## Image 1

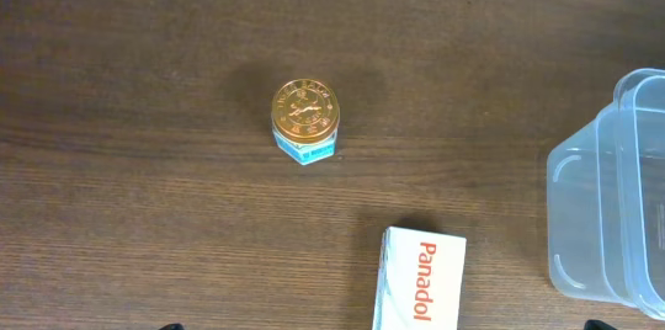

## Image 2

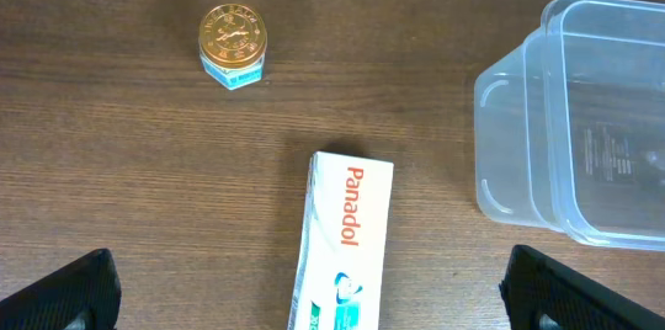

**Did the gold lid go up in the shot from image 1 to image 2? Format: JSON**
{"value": "yes"}

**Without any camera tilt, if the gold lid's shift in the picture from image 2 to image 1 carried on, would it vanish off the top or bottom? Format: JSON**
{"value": "bottom"}

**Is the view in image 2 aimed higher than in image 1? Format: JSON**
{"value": "no"}

